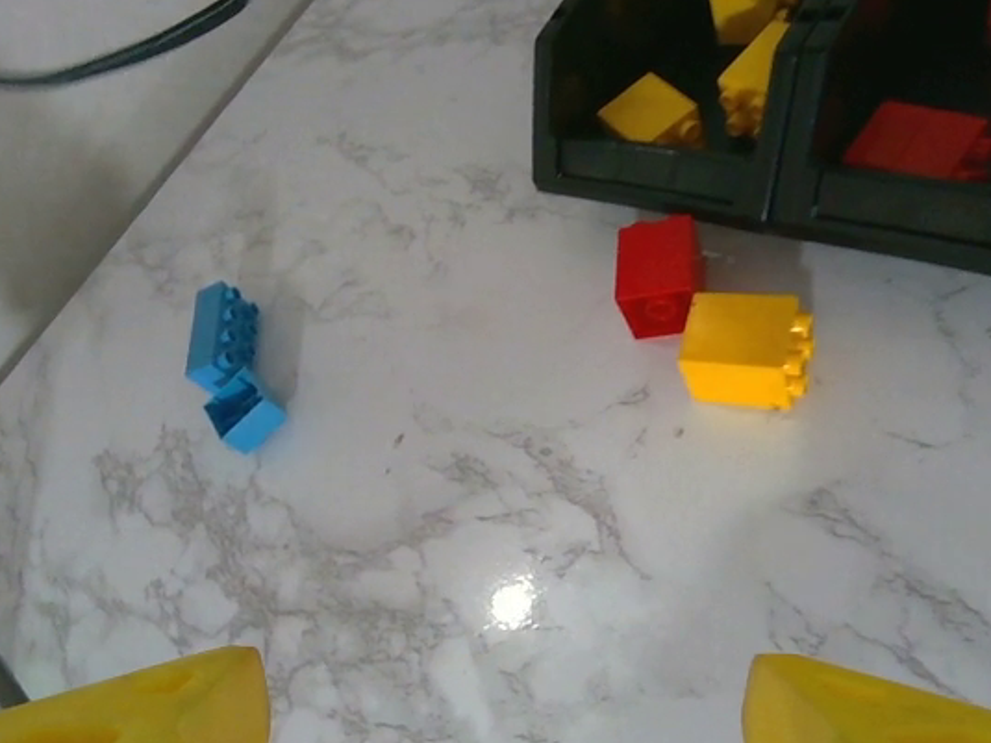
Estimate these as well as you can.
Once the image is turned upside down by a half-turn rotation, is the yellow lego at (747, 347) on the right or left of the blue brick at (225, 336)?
Left
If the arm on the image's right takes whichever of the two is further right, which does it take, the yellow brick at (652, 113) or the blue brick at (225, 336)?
The yellow brick
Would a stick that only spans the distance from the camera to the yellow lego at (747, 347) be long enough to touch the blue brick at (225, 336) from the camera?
No
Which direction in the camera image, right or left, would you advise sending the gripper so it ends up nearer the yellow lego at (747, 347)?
Right
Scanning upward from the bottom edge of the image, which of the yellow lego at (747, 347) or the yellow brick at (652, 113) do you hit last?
The yellow brick
